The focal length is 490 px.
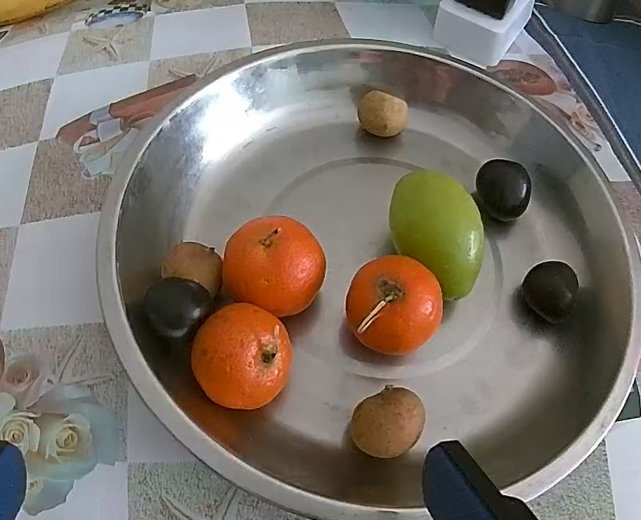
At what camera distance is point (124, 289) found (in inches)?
6.62

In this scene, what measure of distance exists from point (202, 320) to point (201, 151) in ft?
0.32

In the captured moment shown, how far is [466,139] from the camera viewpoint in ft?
0.83

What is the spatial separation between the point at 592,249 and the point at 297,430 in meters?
0.16

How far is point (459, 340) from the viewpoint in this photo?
198 mm

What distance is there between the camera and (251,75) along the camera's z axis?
23.6 cm

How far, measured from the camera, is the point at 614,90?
0.31m

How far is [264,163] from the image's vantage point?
9.44 inches

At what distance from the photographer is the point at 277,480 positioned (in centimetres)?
13.5

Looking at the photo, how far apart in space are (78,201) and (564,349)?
242 millimetres

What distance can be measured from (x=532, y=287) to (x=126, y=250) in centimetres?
17.2

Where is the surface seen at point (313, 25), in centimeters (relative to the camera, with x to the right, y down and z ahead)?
(0.1, -16.0, 31.0)

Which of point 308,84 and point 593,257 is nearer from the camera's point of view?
point 593,257

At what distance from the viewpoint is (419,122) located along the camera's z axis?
25.8 cm

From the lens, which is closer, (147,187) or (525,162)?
(147,187)

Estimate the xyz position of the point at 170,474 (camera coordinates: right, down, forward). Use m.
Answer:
(-0.053, 0.079, 0.162)

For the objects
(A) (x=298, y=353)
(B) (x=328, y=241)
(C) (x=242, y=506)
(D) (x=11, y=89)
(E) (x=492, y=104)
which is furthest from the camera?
(D) (x=11, y=89)
